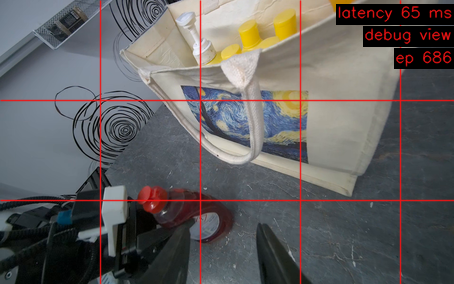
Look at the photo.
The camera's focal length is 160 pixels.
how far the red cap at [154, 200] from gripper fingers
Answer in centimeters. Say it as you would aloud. Thirteen centimetres
